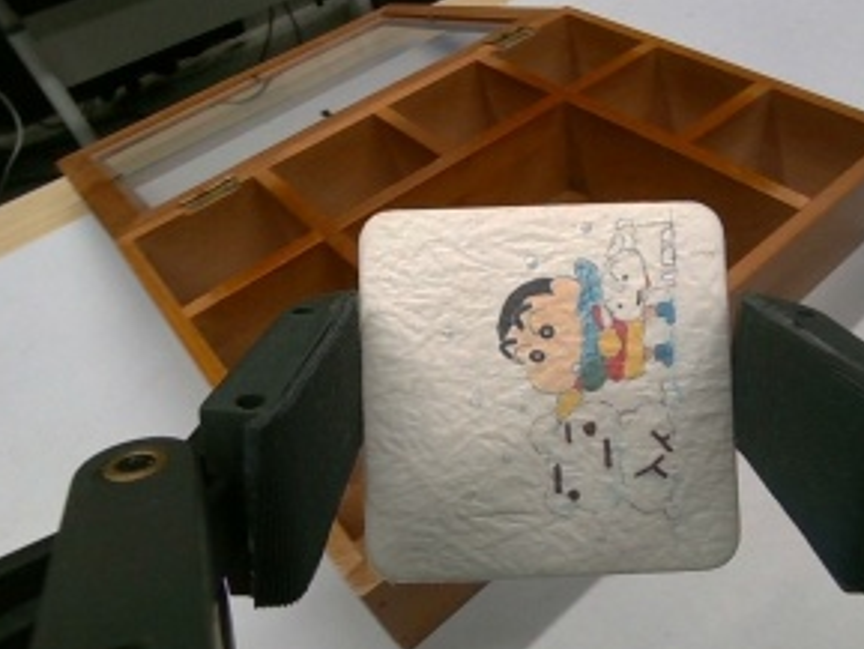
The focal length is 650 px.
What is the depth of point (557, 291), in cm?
9.4
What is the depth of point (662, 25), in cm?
43.4
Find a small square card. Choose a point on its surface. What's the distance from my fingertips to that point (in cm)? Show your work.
Where the fingertips would meet: pixel (560, 378), depth ~ 11.4 cm
Small square card: pixel (545, 312), depth ~ 9.4 cm
Forward = object depth - fingertip depth = 9.4 - 11.4 = -2.0 cm
Right of the fingertips ~ -0.4 cm
Down from the fingertips ~ -1.1 cm
Straight-line distance = sqrt(forward**2 + right**2 + down**2) = sqrt((-2.0)**2 + (-0.4)**2 + (-1.1)**2) = 2.3 cm
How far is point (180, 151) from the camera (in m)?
0.390
